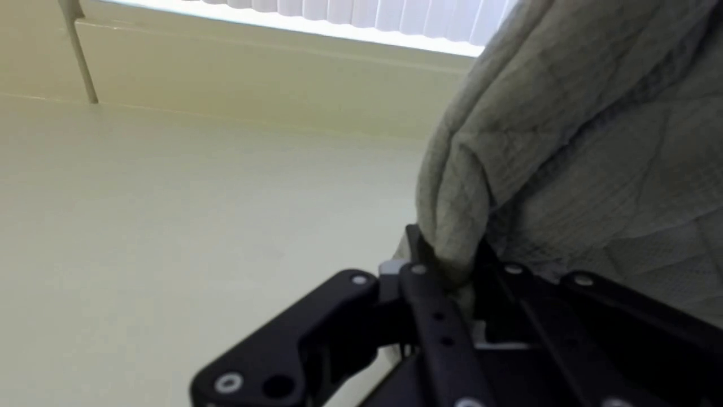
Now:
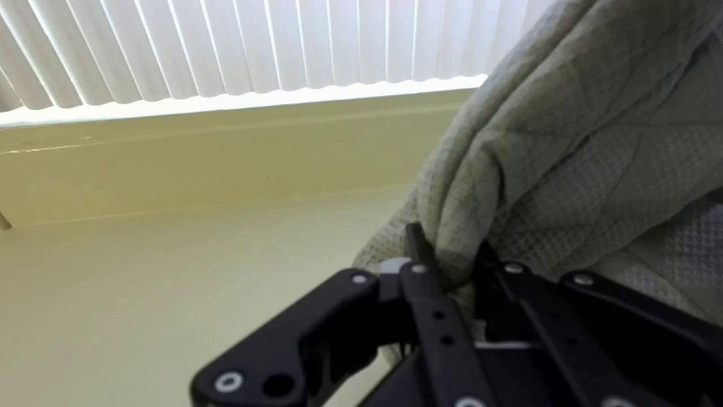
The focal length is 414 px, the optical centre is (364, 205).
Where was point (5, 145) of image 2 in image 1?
[120, 21]
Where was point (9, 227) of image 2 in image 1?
[96, 102]
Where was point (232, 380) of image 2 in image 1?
on the gripper
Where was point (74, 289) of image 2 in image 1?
[155, 163]
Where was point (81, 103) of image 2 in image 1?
out of view
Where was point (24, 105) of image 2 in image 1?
out of view
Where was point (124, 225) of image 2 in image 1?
[200, 123]
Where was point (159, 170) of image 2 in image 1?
[246, 79]
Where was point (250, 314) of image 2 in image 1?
[315, 214]
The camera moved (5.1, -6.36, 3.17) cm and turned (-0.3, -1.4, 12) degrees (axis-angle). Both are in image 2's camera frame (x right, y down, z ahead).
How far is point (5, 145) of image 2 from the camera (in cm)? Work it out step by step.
In image 1: (120, 21)
Lens distortion: small
Without the rotation = (120, 21) rotated by (0.3, 1.4, -12) degrees = (100, 74)
Disparity in x = 100 - 5 = 95 px
Pixels from centre = 100 - 364 = -264 px
Depth = (focal length * move right - pixels from centre * move ahead) / disparity = (414 * 5.1 - (-264) * 3.17) / 95 = (2111.4 - (-836.88)) / 95 = 2948.28 / 95 = 31.0 cm
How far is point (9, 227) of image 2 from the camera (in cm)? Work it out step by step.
In image 1: (96, 102)
Lens distortion: small
Without the rotation = (96, 102) rotated by (0.3, 1.4, -12) degrees = (94, 157)
Disparity in x = 94 - 9 = 85 px
Pixels from centre = 94 - 364 = -270 px
Depth = (focal length * move right - pixels from centre * move ahead) / disparity = (414 * 5.1 - (-270) * 3.17) / 85 = (2111.4 - (-855.9)) / 85 = 2967.3 / 85 = 34.9 cm
